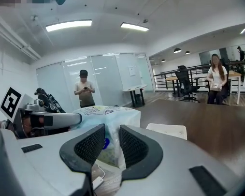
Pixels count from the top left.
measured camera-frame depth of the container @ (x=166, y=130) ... 38.4 cm
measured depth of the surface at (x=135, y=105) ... 301.7 cm
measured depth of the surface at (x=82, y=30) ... 183.4 cm
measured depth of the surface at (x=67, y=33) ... 161.0 cm
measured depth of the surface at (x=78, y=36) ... 192.4 cm
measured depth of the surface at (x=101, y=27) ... 204.8 cm
